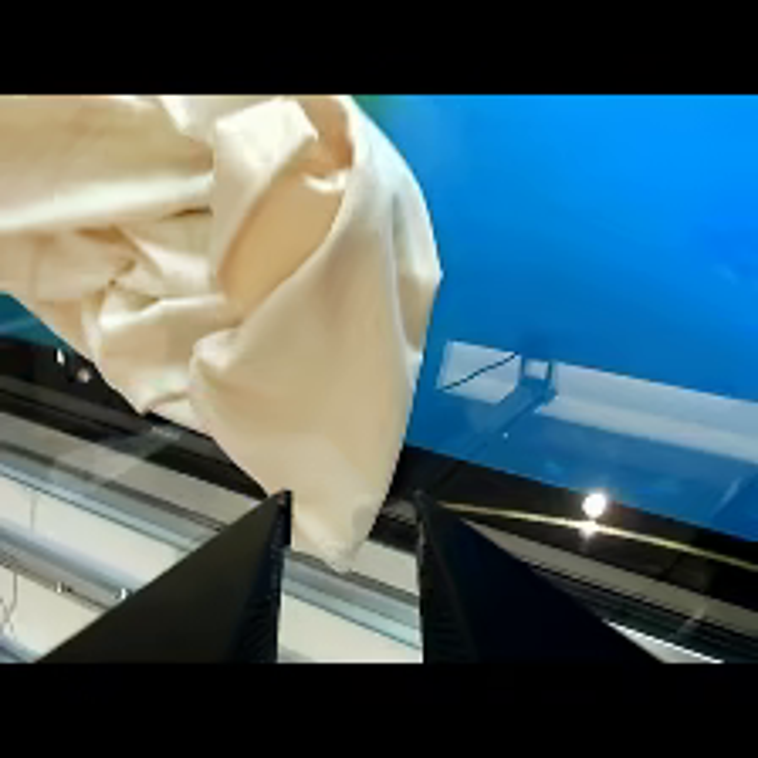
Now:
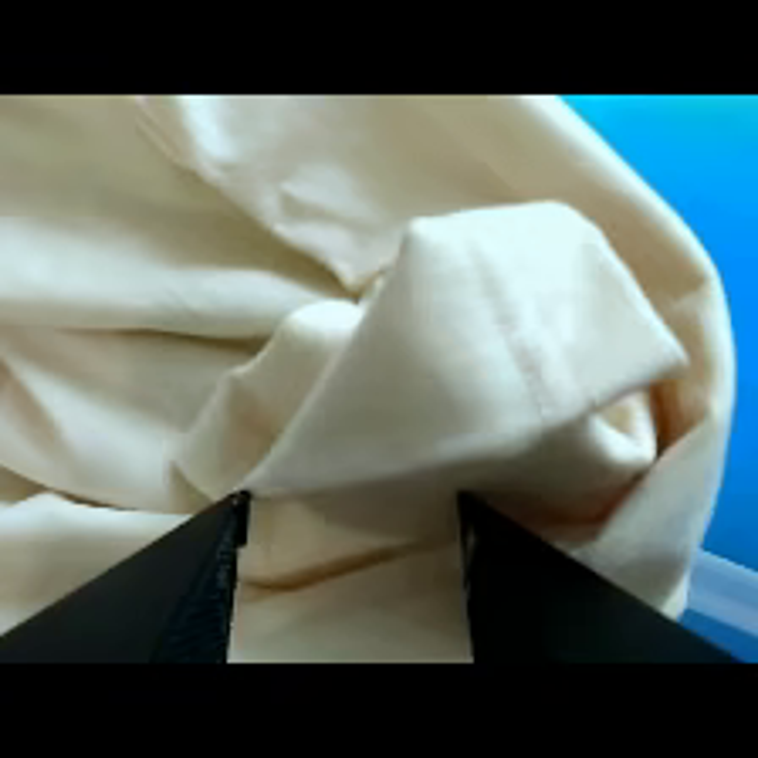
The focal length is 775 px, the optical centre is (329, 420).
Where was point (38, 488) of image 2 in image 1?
[154, 296]
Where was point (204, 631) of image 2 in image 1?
on the gripper
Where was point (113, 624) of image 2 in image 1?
on the gripper
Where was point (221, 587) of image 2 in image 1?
on the gripper
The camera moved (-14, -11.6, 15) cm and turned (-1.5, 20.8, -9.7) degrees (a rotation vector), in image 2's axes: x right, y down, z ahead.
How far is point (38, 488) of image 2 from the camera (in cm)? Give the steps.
Match in image 1: (154, 296)
Lens distortion: small
With the camera's turn undone = (154, 296) rotated by (1.5, -20.8, 9.7) degrees = (-153, 194)
Shift in y = 194 - 488 = -294 px
Pixels from centre = 194 - 420 = -226 px
Depth = (focal length × move down - pixels from centre × move ahead) / shift = (775 × (-11.6) - (-226) × 15) / (-294) = (-8990 - (-3390)) / (-294) = -5600 / (-294) = 19.0 cm
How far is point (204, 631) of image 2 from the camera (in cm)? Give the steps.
Match in image 1: it moves with the camera, so can't triangulate
Depth by eye ≈ 13.7 cm
